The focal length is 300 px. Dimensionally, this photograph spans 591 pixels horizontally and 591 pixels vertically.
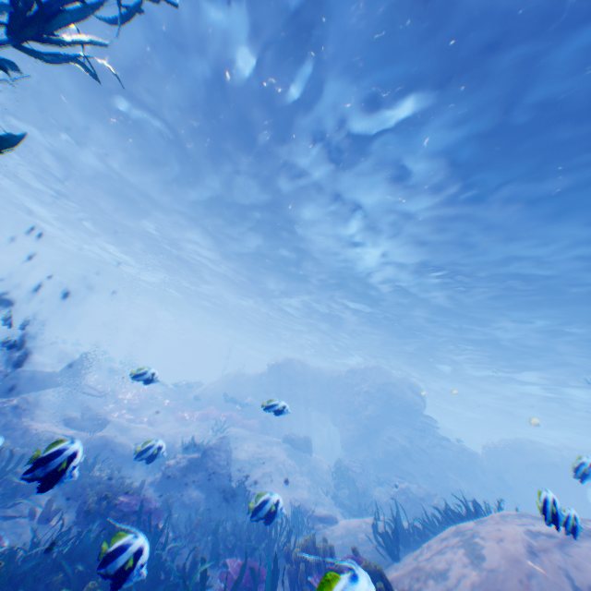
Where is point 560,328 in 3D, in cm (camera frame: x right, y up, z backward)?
(1484, -184, -1658)

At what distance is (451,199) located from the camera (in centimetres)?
1102

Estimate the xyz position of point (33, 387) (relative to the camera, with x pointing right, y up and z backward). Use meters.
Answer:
(-11.75, -4.12, -13.26)

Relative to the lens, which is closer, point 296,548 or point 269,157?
point 296,548

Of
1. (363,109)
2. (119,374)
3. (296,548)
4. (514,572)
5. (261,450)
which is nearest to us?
(514,572)

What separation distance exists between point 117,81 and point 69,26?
35.8 feet

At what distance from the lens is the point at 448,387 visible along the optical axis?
3588cm

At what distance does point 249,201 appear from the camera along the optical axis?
1498 cm

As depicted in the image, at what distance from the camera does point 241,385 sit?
27094mm

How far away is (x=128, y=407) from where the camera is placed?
2364 centimetres

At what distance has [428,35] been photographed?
7.01 meters

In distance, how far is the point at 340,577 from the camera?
4.53 feet

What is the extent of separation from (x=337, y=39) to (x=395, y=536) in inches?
500

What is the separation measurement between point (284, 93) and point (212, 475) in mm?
13672

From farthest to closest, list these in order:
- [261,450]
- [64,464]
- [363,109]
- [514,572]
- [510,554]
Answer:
[261,450] → [363,109] → [510,554] → [514,572] → [64,464]

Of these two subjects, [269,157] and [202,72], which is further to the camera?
[269,157]

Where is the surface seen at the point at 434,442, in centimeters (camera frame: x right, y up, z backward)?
(994, -1053, -2112)

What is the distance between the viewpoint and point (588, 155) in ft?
27.1

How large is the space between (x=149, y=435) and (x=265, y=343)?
31500 millimetres

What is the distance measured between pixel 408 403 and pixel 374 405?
9.01 ft

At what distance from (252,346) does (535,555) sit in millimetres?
50139

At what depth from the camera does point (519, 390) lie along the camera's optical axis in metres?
28.5

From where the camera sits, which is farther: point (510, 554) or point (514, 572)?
point (510, 554)
